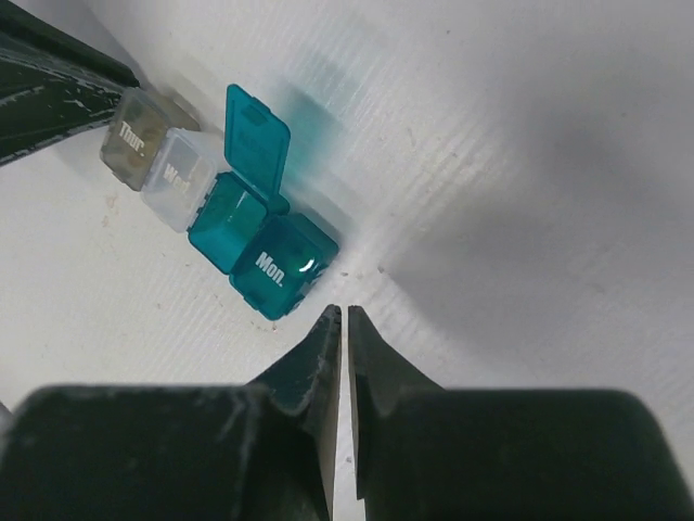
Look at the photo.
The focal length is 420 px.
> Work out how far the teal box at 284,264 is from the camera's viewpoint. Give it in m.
I'd estimate 0.167m.
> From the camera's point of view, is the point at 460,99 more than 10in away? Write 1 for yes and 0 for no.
0
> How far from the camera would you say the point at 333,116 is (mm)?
I'd say 173mm.
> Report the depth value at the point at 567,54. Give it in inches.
Approximately 5.5in.
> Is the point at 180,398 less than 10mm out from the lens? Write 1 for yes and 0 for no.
0
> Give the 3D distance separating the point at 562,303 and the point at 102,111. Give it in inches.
About 8.2in.
